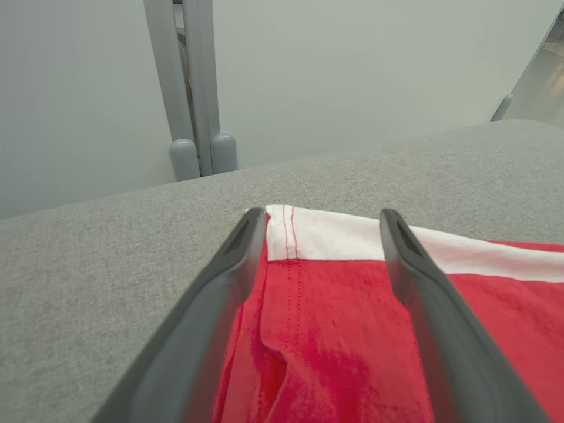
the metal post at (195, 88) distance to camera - 43.7 cm
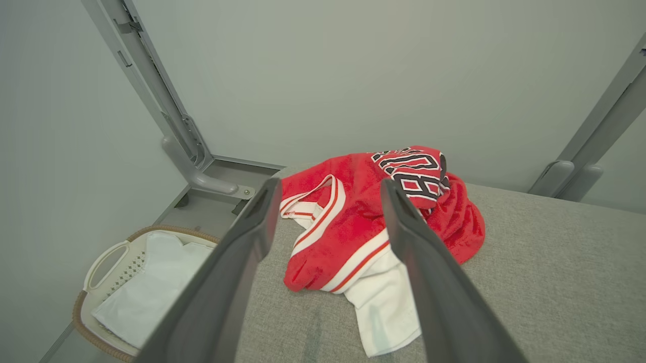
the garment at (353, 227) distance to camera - 22.9 cm
